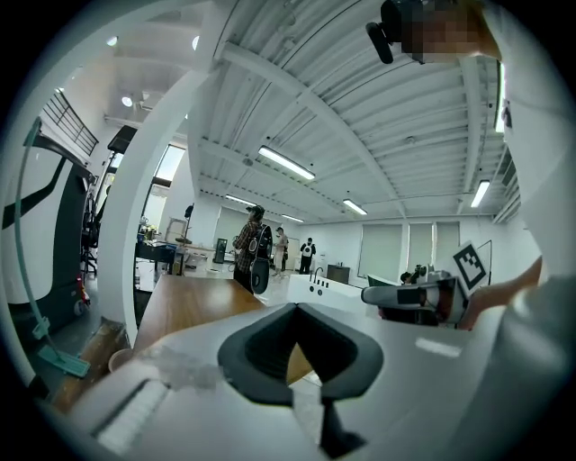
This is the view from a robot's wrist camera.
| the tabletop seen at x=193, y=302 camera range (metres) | 0.55 |
